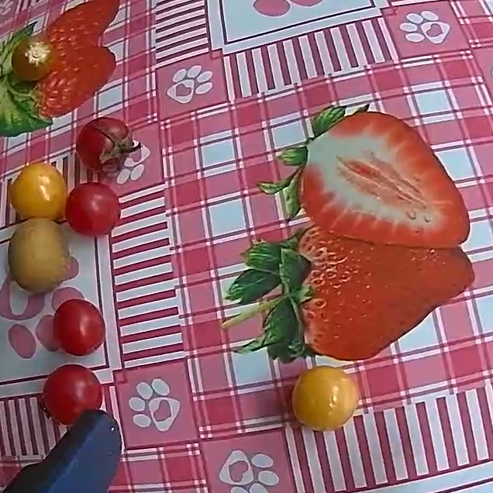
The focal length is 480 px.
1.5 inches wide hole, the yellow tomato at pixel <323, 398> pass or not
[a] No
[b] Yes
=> b
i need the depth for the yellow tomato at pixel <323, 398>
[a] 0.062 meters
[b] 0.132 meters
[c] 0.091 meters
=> b
